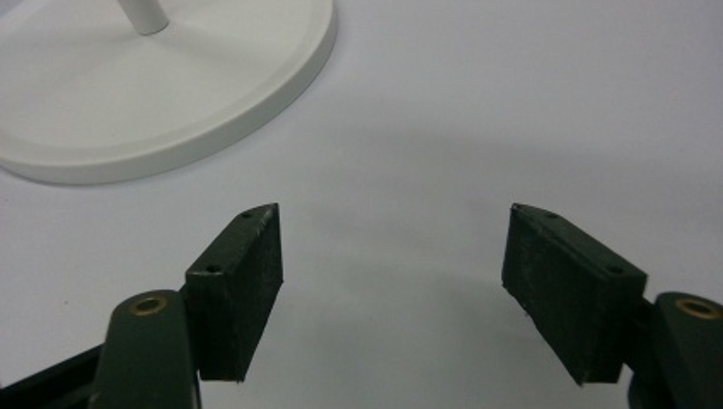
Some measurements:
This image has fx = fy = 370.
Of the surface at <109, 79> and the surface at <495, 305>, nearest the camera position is the surface at <495, 305>.
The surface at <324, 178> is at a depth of 14.8cm.
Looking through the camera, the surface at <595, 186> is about 13.6cm away.
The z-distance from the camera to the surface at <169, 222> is 14.2cm.
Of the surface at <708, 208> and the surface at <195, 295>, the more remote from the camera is the surface at <708, 208>.
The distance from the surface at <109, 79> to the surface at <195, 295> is 17.1cm.
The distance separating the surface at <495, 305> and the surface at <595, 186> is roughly 6.3cm.
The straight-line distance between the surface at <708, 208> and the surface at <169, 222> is 19.4cm.
